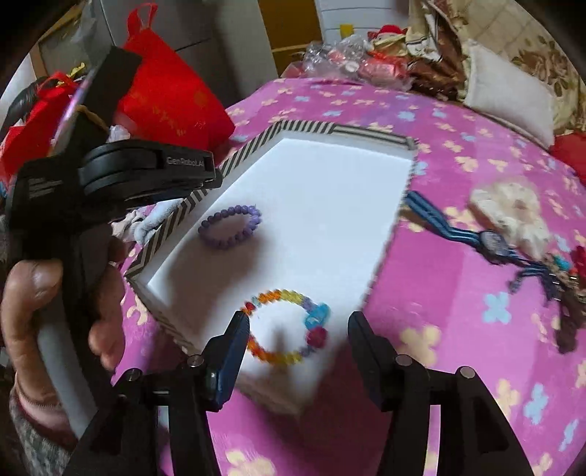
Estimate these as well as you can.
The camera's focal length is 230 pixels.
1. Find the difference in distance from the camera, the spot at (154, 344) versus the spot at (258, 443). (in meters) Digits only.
0.060
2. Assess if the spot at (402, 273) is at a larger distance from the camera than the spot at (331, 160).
no
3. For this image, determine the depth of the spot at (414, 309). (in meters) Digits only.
0.162
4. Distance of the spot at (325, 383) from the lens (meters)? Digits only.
0.145
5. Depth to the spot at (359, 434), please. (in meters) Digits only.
0.119
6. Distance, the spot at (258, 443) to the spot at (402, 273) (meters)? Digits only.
0.184
